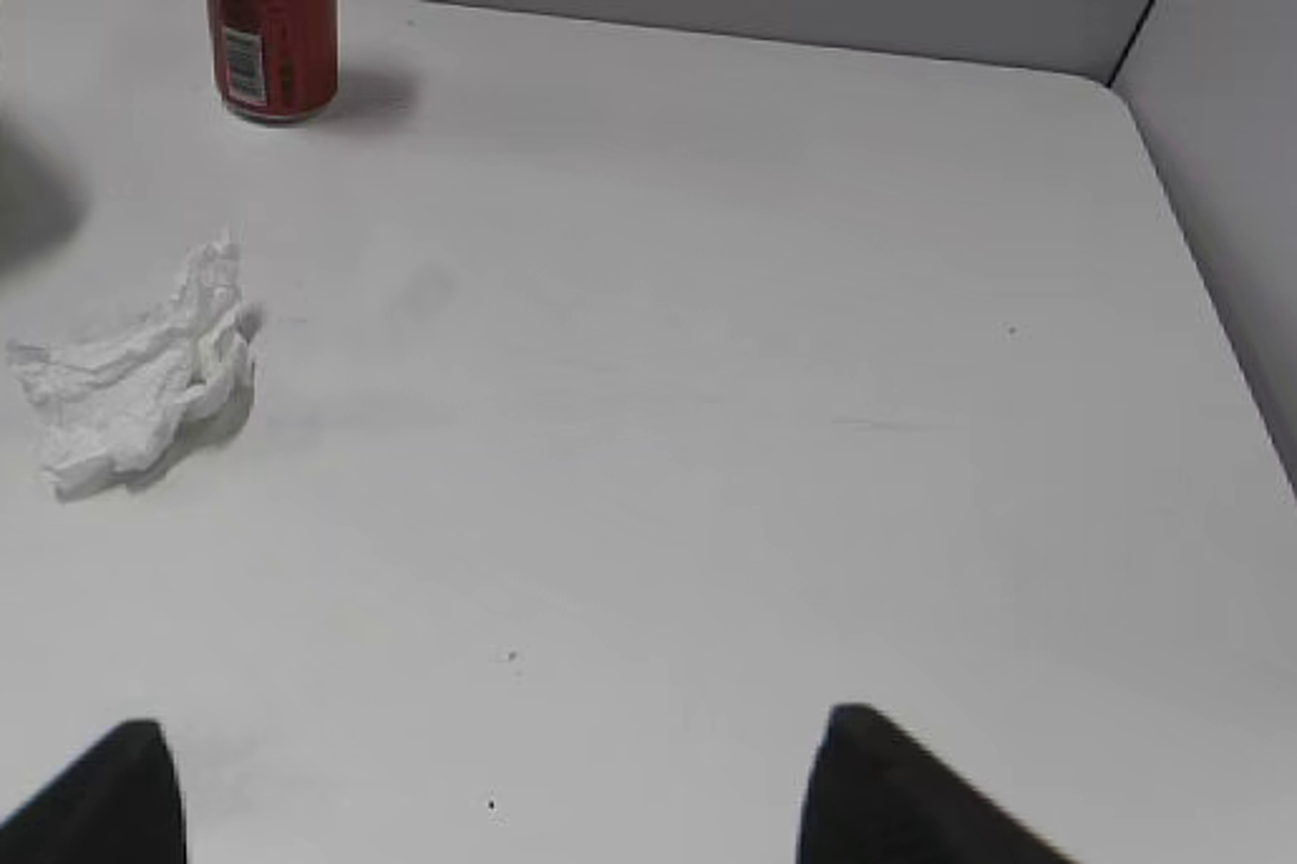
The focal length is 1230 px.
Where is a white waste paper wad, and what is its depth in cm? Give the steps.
Pixel: (114, 396)
Edge pixels: (43, 424), (241, 324)
Span in pixels = √((241 − 43)² + (424 − 324)²) = 222 px
Actual span ≈ 8.2 cm
Distance from the camera = focal length × actual span / span in pixels = 1230 × 8.2 / 222 = 45.4 cm
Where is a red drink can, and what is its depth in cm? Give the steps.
Pixel: (275, 61)
Edge pixels: (215, 61), (336, 61)
Span in pixels = 336 − 215 = 121 px
Actual span ≈ 5.4 cm
Distance from the camera = focal length × actual span / span in pixels = 1230 × 5.4 / 121 = 54.9 cm
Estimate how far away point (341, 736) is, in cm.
36.9
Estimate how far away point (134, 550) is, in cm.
40.7
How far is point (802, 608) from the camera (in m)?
0.413
